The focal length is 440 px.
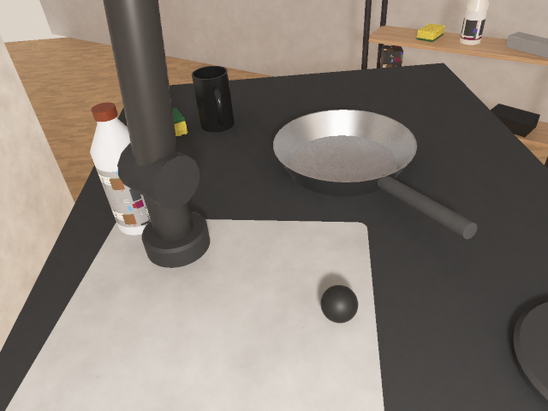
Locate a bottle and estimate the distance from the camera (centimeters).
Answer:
(106,166), 57.7 centimeters

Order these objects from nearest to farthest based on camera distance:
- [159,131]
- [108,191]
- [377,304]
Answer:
[159,131], [377,304], [108,191]

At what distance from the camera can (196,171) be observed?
21.40 inches

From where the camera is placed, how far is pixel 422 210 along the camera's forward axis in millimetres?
577

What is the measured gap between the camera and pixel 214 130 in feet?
2.908

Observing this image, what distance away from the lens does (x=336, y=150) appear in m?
0.798

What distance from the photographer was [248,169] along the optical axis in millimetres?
775

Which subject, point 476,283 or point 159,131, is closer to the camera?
point 159,131

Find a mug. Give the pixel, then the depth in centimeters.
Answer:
[213, 98], 84.4 centimeters

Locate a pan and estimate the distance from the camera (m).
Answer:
[357, 158], 0.771 m

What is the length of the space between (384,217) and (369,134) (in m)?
0.229

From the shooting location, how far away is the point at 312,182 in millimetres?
679

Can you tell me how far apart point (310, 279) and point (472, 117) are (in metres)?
0.537

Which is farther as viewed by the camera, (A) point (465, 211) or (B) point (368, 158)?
(B) point (368, 158)

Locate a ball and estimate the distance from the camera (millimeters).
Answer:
(339,304), 480 millimeters

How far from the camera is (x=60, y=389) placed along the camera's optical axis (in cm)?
46.3

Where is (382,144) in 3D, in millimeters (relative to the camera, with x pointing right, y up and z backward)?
(199, 113, -803)

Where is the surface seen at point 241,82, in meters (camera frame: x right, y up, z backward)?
(-0.082, 0.304, -1.082)

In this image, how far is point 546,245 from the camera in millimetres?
584

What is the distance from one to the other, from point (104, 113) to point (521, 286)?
1.834 ft

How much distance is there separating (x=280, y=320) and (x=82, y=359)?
227 mm
